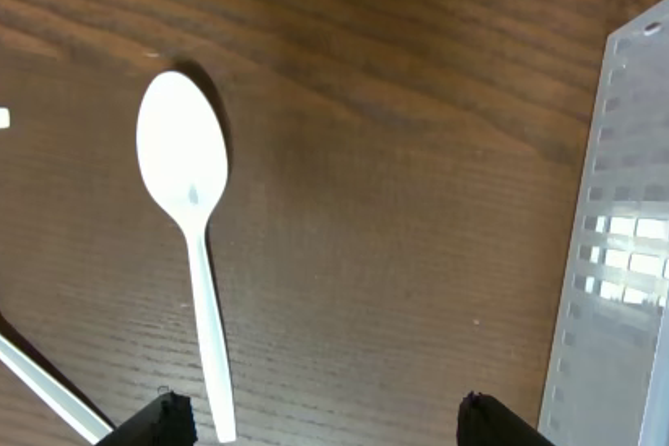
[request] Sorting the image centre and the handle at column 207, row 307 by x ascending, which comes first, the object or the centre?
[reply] the object
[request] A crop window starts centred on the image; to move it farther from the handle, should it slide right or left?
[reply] right
